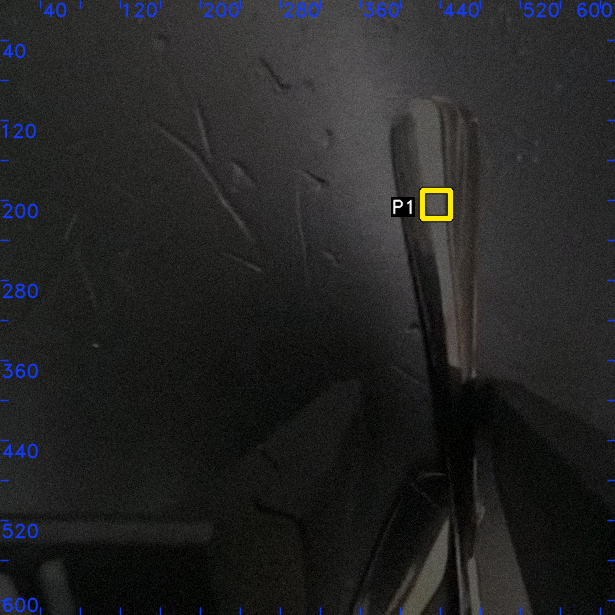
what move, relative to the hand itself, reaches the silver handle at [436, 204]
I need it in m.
right by 0.001 meters / up by 0.040 meters / back by 0.000 meters
